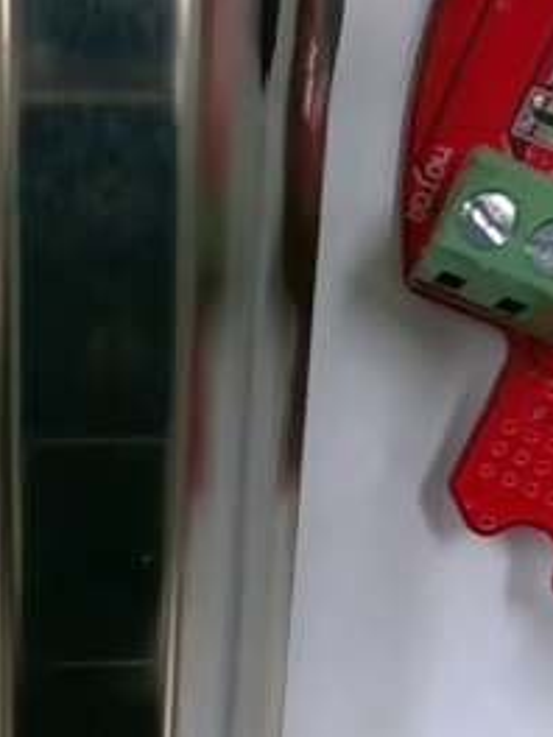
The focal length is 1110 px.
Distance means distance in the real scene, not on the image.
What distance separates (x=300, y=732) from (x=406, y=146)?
52 millimetres

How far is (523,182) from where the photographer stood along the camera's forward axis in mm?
88

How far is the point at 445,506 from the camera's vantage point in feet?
0.325

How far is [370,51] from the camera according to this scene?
0.093 metres

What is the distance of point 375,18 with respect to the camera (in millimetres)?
93

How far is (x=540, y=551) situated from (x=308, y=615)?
2.1 cm

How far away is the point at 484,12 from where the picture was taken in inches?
3.60

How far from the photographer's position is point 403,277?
0.095 m

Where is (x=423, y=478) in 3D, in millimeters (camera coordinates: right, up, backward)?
(13, -10, -98)

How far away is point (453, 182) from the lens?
90 mm

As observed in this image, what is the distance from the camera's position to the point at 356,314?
0.314 ft

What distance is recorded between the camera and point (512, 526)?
9.9 centimetres

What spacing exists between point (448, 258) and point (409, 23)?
0.063ft

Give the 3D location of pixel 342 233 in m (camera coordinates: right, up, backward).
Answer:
(0.005, 0.011, -0.095)

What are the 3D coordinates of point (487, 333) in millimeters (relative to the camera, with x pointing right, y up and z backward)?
(17, 2, -97)
